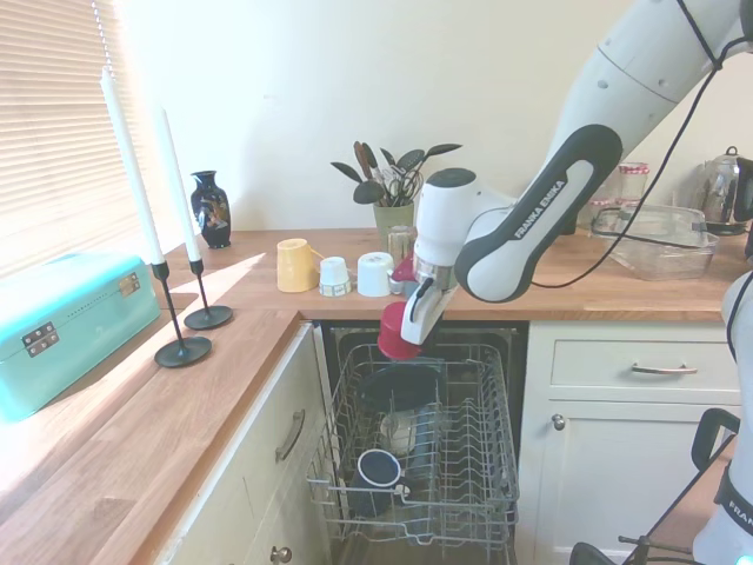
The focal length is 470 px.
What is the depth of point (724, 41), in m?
0.441
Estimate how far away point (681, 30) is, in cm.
43.7
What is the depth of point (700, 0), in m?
0.424
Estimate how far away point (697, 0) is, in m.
0.425
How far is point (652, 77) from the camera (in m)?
0.463
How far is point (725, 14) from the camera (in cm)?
42.7
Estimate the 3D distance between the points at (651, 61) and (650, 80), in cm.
1.7
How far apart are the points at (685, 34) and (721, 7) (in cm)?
3.2
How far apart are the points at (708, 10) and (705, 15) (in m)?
0.005
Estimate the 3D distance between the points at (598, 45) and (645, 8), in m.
0.053
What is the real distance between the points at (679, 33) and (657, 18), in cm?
2.5
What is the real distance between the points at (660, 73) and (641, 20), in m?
0.054
